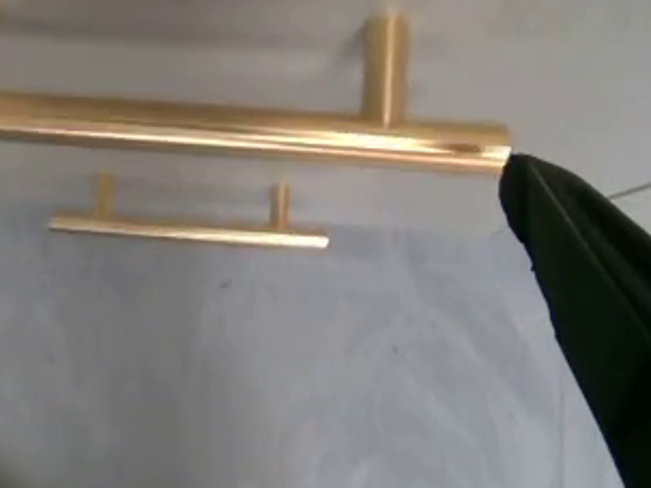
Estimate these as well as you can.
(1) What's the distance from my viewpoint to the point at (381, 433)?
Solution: Somewhere near 57.1 centimetres.
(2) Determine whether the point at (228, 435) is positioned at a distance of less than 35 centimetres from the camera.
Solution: no
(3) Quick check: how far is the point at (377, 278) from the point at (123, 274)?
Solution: Close to 20.1 centimetres.
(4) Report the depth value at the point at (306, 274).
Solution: Approximately 56.8 centimetres.
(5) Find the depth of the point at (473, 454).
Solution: About 57.9 centimetres.
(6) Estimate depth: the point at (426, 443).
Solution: Looks like 57.5 centimetres.
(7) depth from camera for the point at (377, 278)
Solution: Roughly 57.6 centimetres from the viewpoint.
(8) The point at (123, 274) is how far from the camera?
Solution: I'd estimate 54.7 centimetres.
